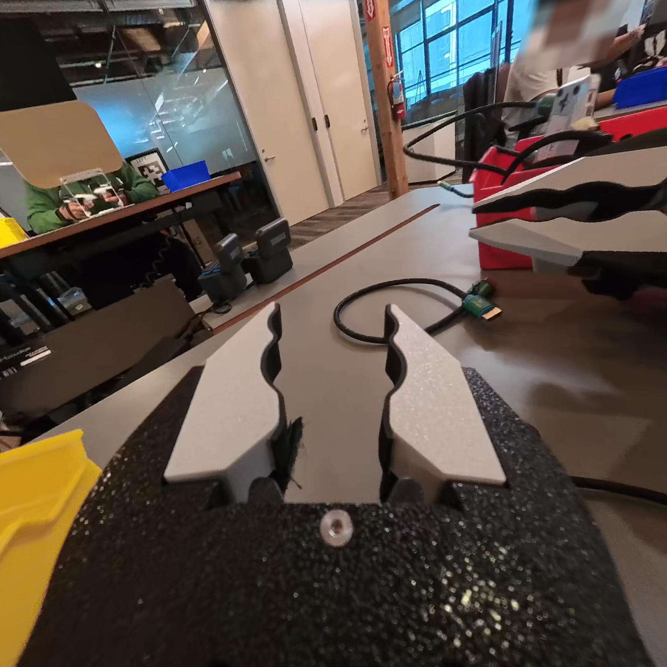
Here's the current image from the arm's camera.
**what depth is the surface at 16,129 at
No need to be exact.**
about 99 cm

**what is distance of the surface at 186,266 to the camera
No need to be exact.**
about 189 cm

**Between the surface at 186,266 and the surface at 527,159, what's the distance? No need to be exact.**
about 199 cm

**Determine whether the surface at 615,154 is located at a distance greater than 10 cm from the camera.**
yes

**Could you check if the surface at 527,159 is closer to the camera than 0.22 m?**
no

